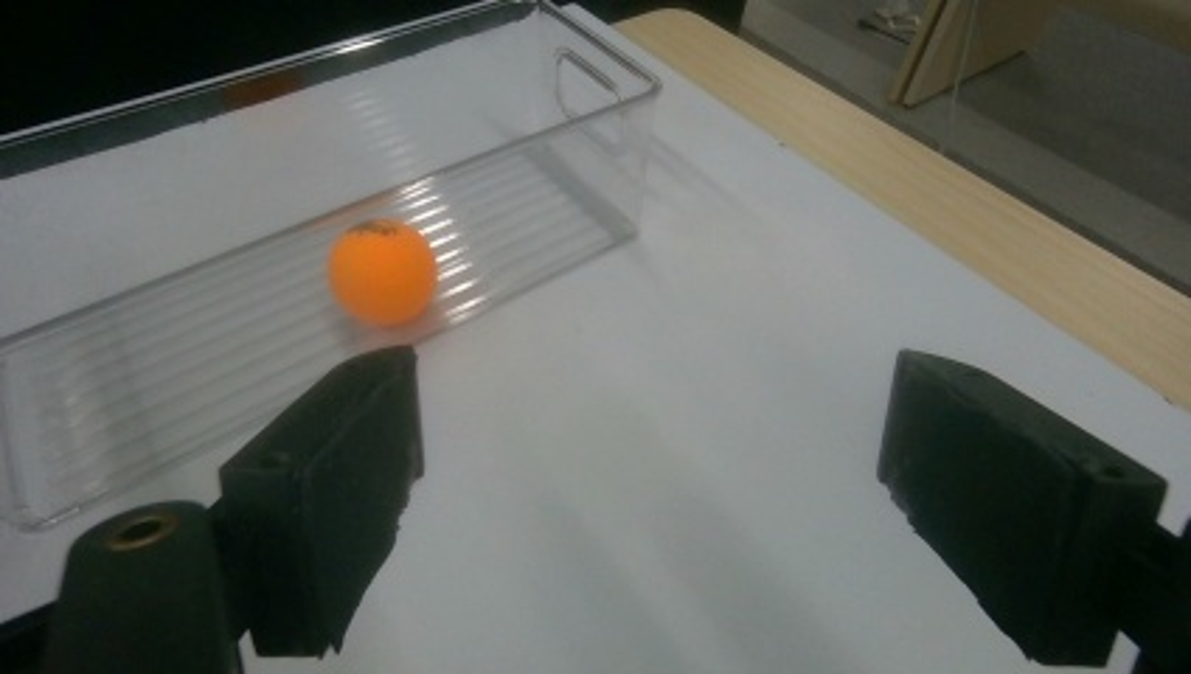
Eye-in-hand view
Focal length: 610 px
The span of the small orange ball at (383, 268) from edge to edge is 3.9 centimeters.
